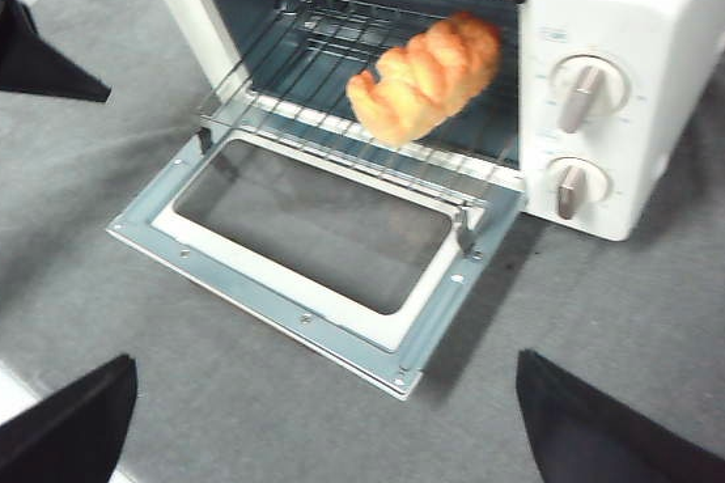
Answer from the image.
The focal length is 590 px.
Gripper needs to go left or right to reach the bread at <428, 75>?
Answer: right
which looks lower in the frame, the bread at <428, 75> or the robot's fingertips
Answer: the robot's fingertips
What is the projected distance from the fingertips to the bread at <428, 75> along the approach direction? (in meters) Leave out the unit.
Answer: 0.280
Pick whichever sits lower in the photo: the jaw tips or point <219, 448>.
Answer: point <219, 448>
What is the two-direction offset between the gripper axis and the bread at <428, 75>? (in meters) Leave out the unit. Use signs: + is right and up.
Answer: 0.065, 0.028
